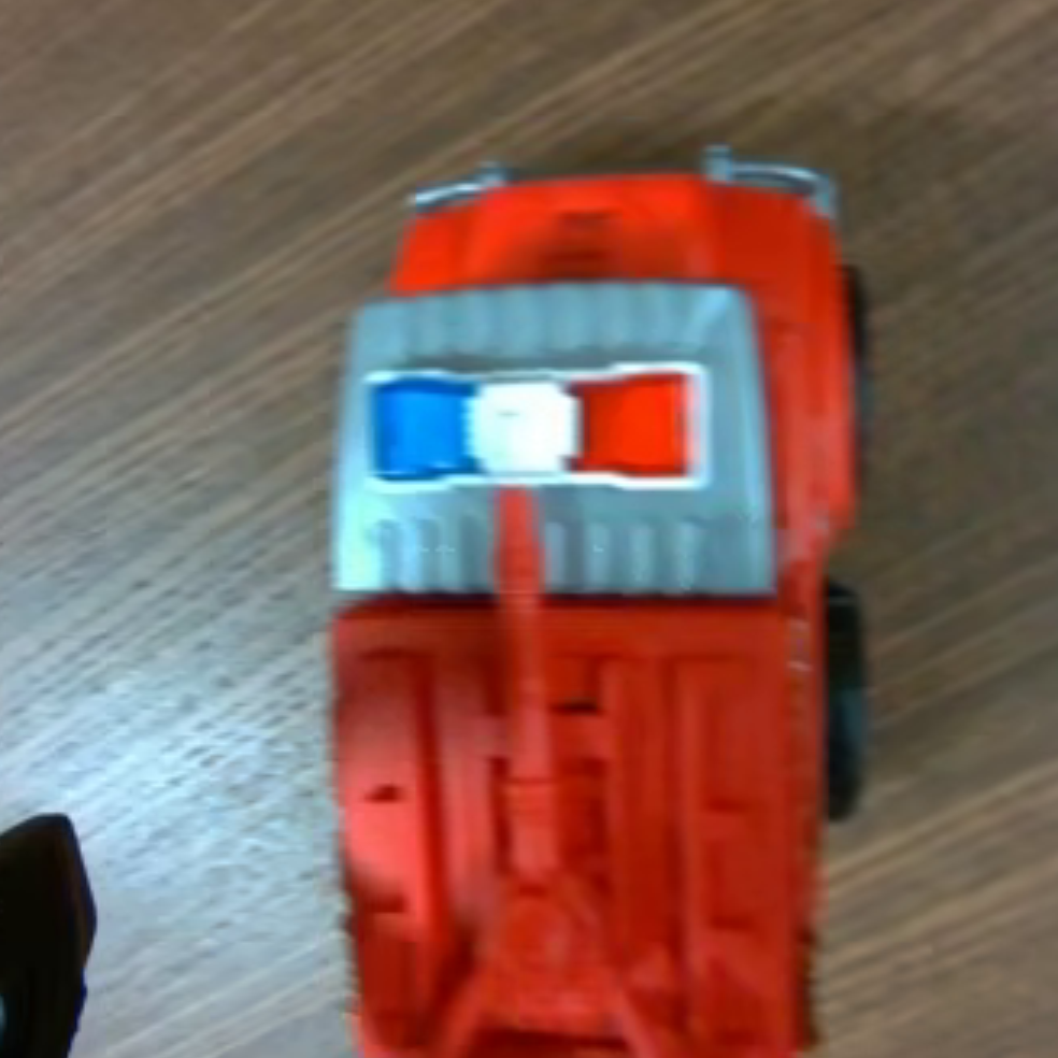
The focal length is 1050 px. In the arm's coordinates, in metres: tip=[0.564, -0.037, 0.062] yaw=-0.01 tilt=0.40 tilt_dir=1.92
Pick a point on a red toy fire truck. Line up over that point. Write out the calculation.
Red toy fire truck: at (604, 672)
Going straight down, the gripper lands at: (610, 870)
Error right in the image ≈ -0.001 m
Error up in the image ≈ 0.018 m
Image right, in the arm's axes = (cos(yaw), sin(yaw)) = (cos(-0.01), sin(-0.01)) = (1.000, -0.010)
Image up, in the arm's axes = (-sin(yaw), cos(yaw)) = (0.010, 1.000)
Move = error right × image right + error up × image up = -0.001 × (1.000, -0.010) + 0.018 × (0.010, 1.000) = (-0.001, 0.018) m
Goal = tip + move = (0.564, -0.037) + (-0.001, 0.018) = (0.563, -0.019) m
Length of the move = √((-0.001)² + 0.018²) = 0.018 m
Lined up already (within 0.02 m)? 0.018 < 0.02, so yes
